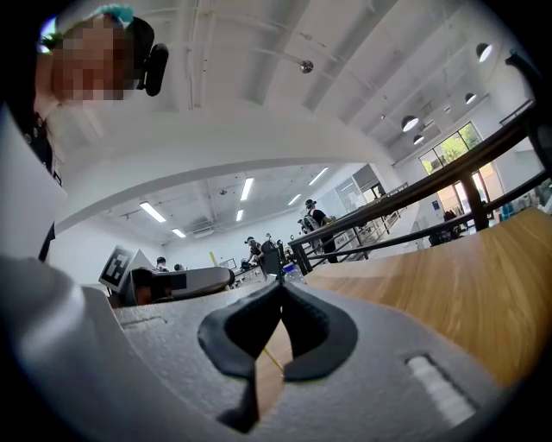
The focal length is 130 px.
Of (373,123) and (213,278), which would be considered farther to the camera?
(373,123)

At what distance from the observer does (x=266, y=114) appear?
212.8cm

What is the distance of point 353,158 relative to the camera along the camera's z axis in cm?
289.5

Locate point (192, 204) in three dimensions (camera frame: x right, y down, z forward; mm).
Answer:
(-2883, -456, 3944)

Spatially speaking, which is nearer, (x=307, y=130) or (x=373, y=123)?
(x=307, y=130)

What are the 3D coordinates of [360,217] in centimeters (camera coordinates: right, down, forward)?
(50.9, -0.3, 72.2)

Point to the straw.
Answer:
[273,357]

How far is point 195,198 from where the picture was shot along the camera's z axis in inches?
150.08

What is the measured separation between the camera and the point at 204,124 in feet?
5.092

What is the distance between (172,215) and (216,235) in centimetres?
182.2

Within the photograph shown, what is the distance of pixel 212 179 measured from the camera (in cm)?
355.6

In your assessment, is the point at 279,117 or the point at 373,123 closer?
the point at 279,117

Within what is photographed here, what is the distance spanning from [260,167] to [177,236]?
485.3 cm

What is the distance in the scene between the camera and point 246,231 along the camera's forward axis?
17.731 feet

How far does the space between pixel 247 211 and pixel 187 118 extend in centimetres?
407.2

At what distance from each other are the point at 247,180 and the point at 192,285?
3411 mm

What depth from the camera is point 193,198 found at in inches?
146.58

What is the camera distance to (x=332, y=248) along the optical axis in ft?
8.471
